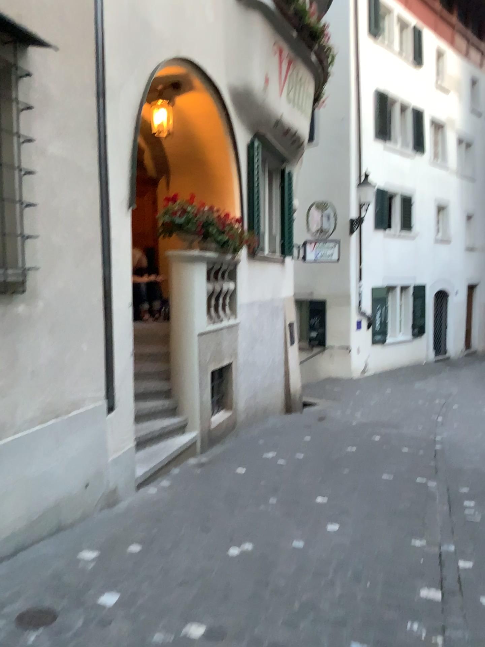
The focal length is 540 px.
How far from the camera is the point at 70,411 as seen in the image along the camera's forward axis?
3707 millimetres

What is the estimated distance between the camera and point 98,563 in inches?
123

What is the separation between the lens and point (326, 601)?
284 cm

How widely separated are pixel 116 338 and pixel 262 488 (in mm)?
1803

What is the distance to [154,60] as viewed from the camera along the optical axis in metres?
4.68

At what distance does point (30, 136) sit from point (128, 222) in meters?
1.29

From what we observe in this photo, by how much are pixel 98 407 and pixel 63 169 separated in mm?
1729

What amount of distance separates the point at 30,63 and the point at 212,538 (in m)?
3.25

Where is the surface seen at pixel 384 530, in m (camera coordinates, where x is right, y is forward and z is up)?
(1.05, 3.97, -1.58)

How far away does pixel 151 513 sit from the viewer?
4.07m

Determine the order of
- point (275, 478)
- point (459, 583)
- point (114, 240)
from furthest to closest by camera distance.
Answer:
point (275, 478)
point (114, 240)
point (459, 583)

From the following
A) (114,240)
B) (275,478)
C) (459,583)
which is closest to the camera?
(459,583)

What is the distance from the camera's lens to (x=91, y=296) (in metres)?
3.93

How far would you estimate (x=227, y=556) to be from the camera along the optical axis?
3.38 m

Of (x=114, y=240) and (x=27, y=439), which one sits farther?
(x=114, y=240)

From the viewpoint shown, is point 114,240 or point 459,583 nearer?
point 459,583

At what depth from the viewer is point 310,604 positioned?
2799 millimetres

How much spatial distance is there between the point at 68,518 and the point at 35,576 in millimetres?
741

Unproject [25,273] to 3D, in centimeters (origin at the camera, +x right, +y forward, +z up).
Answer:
(-130, 325, 26)

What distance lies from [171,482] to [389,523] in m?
1.88

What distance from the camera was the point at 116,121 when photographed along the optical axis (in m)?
4.25

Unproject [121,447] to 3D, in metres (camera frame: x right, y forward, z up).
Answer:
(-0.98, 4.38, -1.07)

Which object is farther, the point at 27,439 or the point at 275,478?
the point at 275,478
